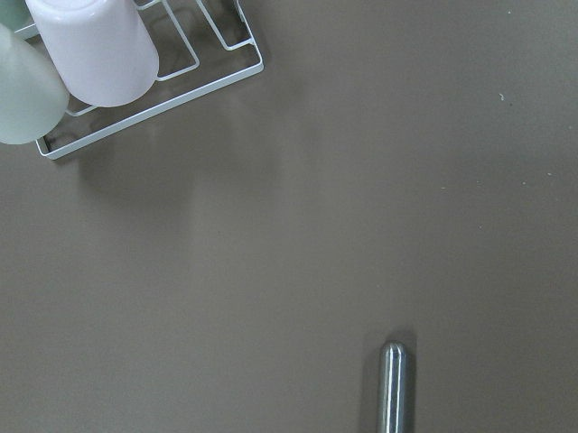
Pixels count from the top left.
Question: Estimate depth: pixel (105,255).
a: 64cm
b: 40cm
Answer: b

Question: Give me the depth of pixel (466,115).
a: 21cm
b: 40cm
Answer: b

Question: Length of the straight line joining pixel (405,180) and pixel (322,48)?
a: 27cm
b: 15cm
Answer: b

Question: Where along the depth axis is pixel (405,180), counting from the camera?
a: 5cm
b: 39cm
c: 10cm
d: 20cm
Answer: b

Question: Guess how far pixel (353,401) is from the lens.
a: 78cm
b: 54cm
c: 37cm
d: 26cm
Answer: c

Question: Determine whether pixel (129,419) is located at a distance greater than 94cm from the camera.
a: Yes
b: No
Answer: b

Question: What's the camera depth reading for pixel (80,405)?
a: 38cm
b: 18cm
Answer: a

